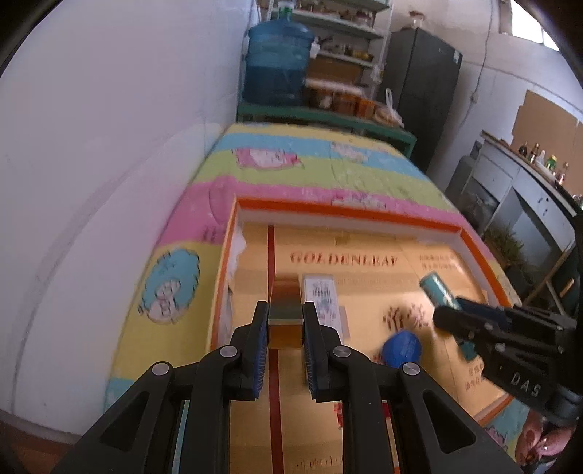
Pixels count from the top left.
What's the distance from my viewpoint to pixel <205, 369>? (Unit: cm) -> 6.8
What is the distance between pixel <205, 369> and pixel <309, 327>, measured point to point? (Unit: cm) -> 5.0
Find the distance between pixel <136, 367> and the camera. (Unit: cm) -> 11.3
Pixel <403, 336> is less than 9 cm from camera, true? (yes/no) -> No.
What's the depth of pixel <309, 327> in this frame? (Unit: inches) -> 3.9
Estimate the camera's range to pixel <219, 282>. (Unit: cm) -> 14.1
